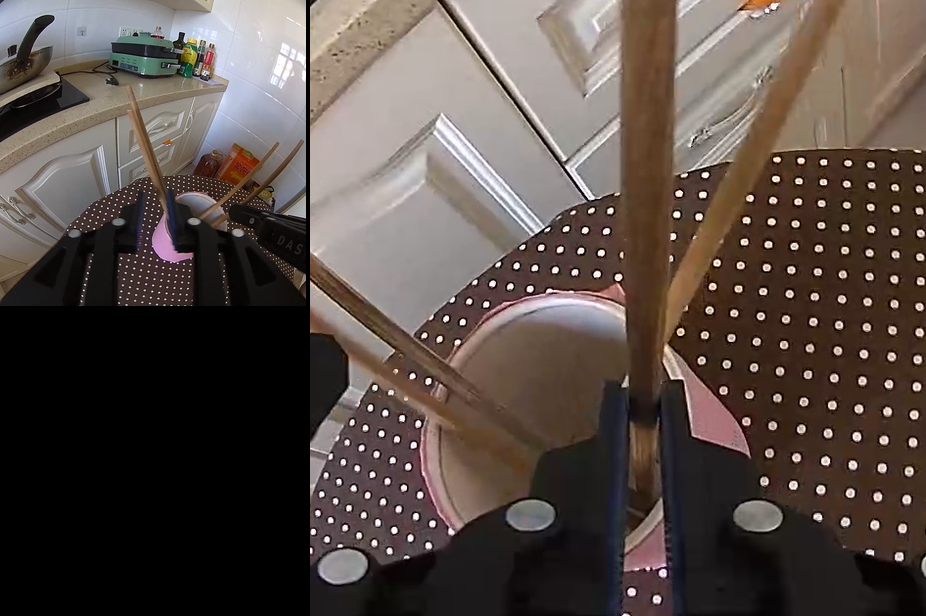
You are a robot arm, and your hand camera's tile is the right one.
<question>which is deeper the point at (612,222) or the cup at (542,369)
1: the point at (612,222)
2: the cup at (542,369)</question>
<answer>1</answer>
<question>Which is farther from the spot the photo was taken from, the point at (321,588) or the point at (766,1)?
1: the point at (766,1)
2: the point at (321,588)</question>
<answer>1</answer>
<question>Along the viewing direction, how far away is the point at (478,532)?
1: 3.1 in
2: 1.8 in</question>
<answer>1</answer>
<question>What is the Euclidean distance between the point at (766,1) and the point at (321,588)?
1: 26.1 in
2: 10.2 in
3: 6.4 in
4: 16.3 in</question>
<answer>1</answer>
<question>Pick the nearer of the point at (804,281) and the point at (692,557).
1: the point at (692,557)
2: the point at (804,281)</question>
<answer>1</answer>
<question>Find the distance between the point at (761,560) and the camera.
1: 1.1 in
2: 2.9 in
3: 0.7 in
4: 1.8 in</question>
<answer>2</answer>
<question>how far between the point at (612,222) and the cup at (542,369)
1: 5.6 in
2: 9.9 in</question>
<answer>1</answer>
